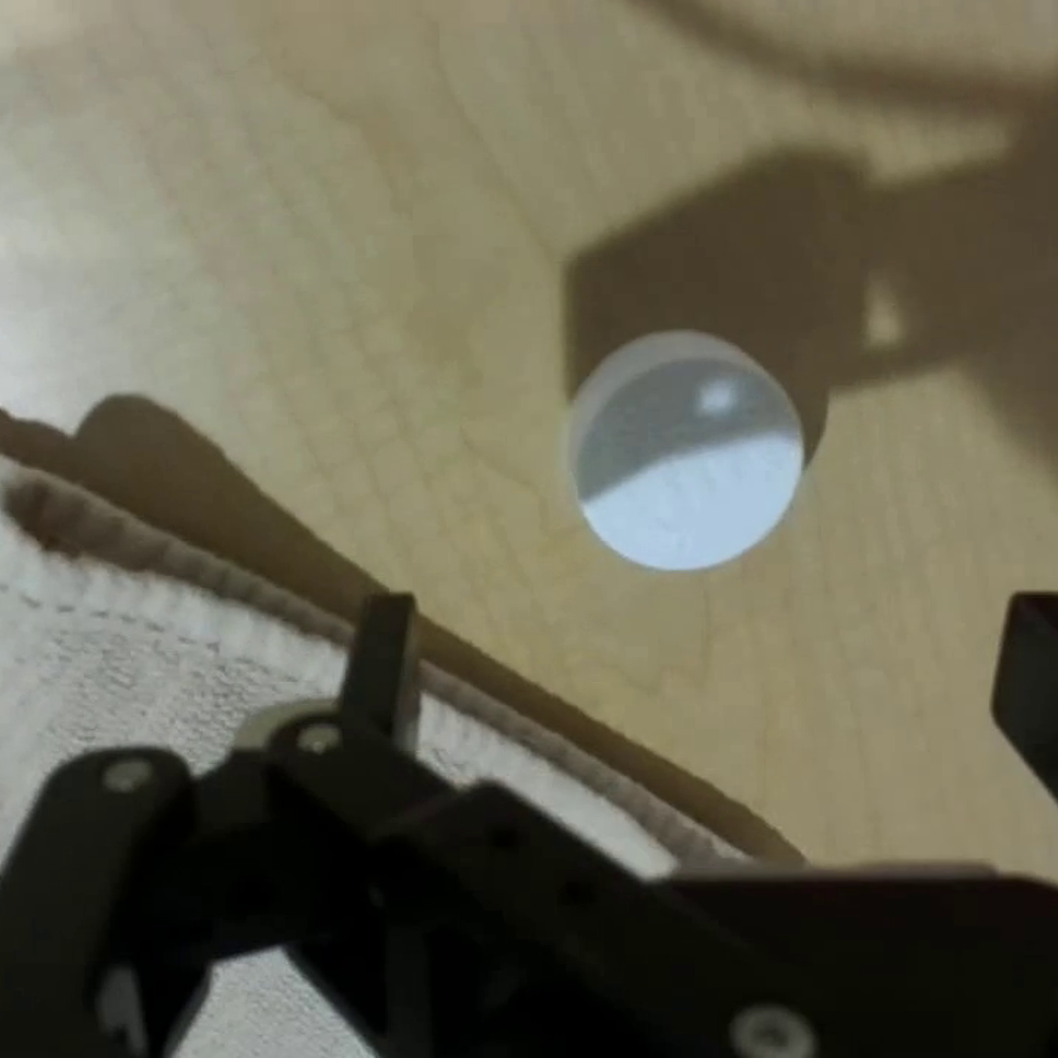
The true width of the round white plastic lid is 0.043m.
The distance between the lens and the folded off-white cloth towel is 0.203m.
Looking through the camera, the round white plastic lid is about 0.201m away.
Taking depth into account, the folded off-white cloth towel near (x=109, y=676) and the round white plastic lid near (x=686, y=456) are 0.116m apart.
